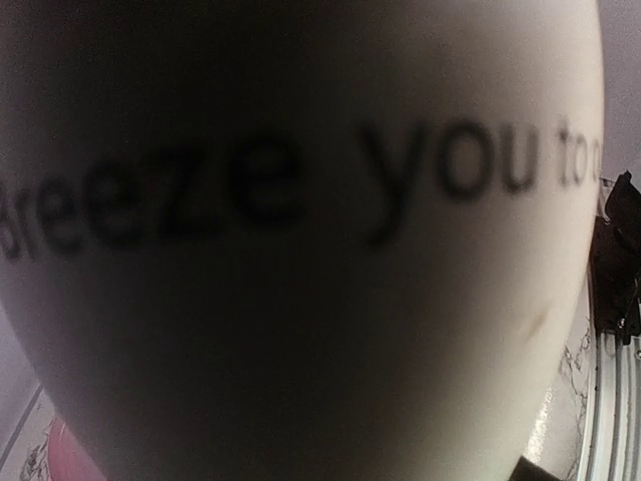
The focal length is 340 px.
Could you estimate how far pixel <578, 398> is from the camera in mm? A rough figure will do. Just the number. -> 264
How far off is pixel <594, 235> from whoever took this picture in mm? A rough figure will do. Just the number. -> 388
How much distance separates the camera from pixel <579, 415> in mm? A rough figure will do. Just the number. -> 252
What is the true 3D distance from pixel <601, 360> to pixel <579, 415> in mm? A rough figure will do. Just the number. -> 76
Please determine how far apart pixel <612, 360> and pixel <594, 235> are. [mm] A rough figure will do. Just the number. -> 193
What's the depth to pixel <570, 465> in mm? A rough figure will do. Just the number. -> 223
